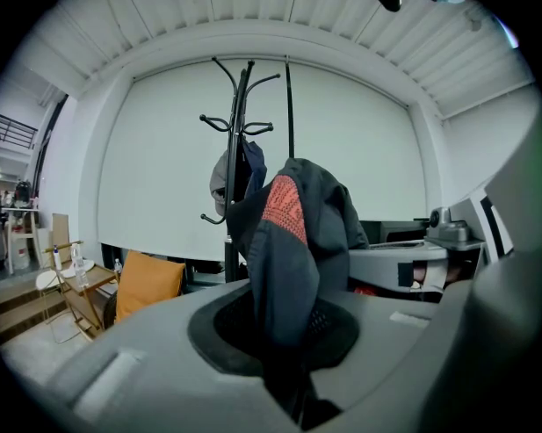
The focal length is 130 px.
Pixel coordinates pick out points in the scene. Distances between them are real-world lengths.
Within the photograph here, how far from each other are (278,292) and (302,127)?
106.4cm

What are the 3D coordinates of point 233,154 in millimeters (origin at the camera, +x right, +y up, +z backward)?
(-129, 214, -419)

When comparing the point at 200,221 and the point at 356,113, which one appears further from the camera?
the point at 356,113

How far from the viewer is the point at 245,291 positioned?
88 millimetres

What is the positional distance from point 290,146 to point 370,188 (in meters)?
0.716

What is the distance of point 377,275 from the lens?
87mm

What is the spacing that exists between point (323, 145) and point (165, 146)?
1165 millimetres

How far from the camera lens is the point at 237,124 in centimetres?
40.8

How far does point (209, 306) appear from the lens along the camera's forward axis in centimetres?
6.3

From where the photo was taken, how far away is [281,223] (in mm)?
85

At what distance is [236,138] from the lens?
41.2cm

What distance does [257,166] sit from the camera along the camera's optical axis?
15.78 inches

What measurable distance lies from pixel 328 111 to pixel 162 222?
1.519 m

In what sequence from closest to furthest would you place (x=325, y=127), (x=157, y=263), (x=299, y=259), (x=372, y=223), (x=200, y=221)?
(x=299, y=259), (x=372, y=223), (x=157, y=263), (x=200, y=221), (x=325, y=127)

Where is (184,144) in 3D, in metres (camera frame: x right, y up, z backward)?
(-0.612, 0.508, -0.763)

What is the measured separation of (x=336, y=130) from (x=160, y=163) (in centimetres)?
135.2

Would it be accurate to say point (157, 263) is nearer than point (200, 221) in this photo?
Yes

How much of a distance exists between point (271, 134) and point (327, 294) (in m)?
0.970

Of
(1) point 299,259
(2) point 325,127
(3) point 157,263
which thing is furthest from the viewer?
(2) point 325,127

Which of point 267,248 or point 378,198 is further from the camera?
point 378,198

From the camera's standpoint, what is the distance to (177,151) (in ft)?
2.490

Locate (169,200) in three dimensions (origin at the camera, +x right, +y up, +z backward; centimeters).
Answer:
(-68.1, 10.5, -76.2)

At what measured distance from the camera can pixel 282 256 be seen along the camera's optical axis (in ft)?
0.264
